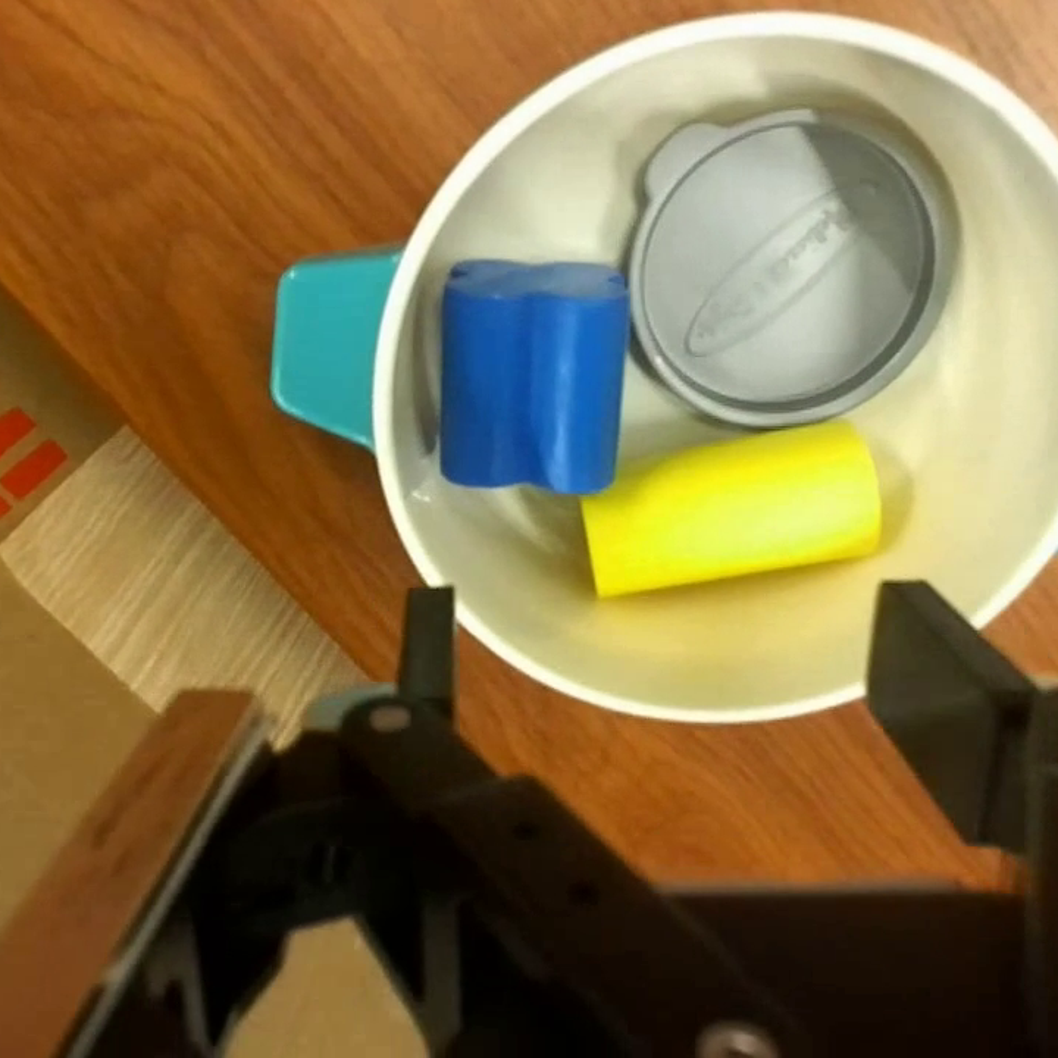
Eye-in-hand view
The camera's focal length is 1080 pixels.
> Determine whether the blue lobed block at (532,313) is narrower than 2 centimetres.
no
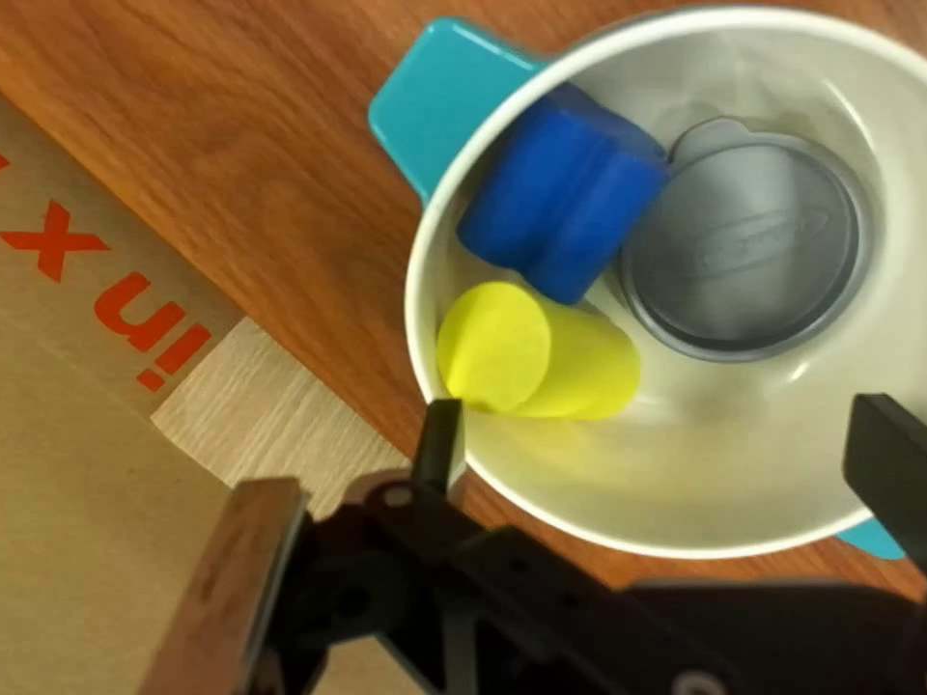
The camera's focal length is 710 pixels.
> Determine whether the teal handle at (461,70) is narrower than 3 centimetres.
yes
